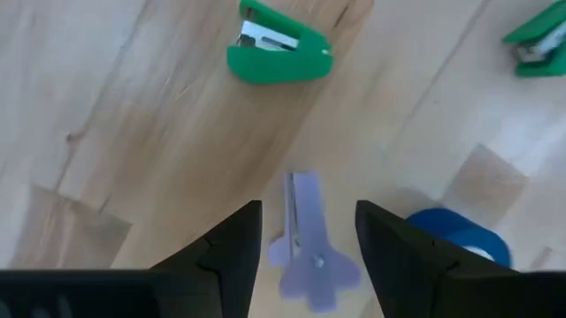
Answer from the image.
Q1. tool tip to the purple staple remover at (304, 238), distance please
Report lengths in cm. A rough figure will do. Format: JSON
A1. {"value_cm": 1}

